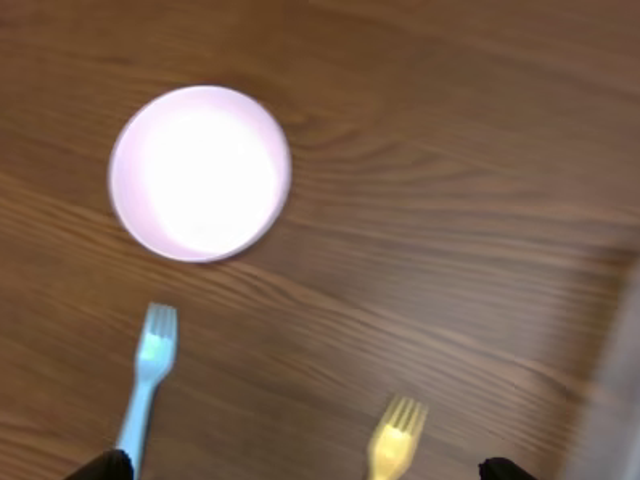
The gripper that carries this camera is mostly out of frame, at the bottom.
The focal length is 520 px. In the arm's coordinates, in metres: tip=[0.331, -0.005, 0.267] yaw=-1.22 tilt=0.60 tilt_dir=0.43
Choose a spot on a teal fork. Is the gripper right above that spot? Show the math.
Teal fork: at (156, 347)
Where the gripper would land: (328, 394)
Error right in the image: about -0.122 m
Error up in the image: about 0.032 m
Image right, in the arm's axes = (cos(yaw), sin(yaw)) = (cos(-1.22), sin(-1.22)) = (0.344, -0.939)
Image up, in the arm's axes = (-sin(yaw), cos(yaw)) = (0.939, 0.344)
Move = error right * image right + error up * image up = -0.122 * (0.344, -0.939) + 0.032 * (0.939, 0.344) = (-0.012, 0.126) m
Goal = tip + move = (0.331, -0.005) + (-0.012, 0.126) = (0.319, 0.121) m
Distance to move = sqrt((-0.012)^2 + 0.126^2) = 0.127 m
Lined up (within 0.02 m)? 0.127 >= 0.02, so no
